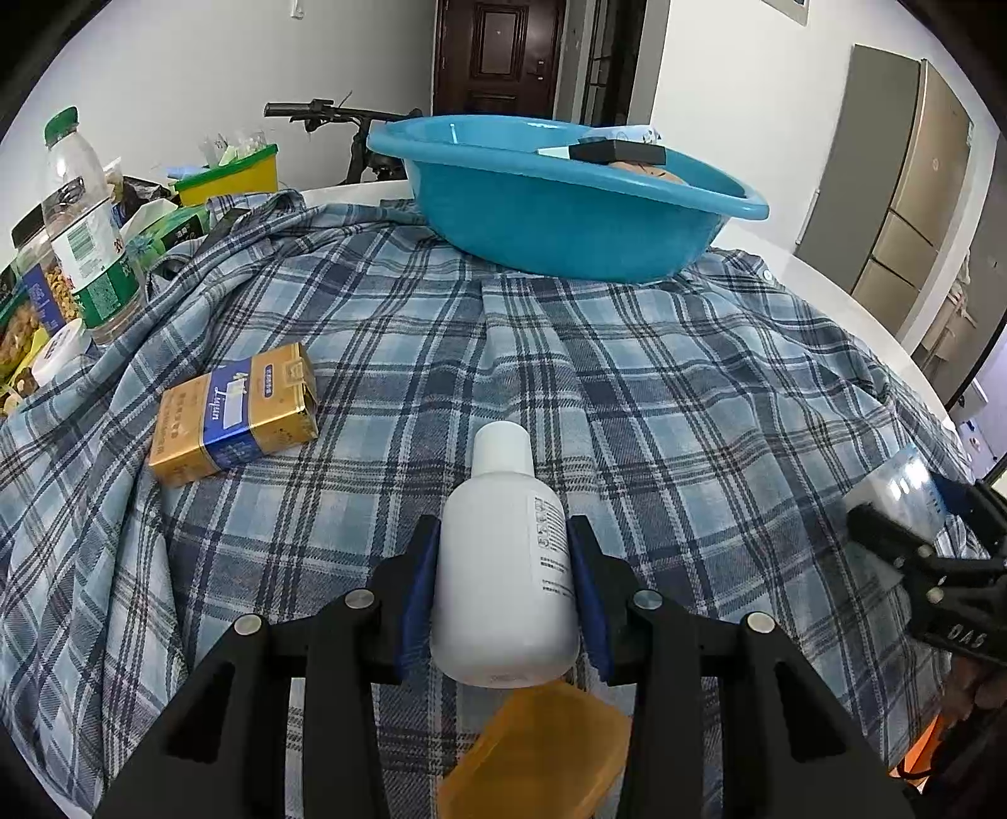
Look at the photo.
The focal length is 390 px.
farther from viewpoint the plaid cloth vs the white bottle located at (505, 607) ... the plaid cloth
gripper opening for the white bottle located at (505, 607) ... 3.5cm
depth reading for the gold-and-blue box ... 14.1cm
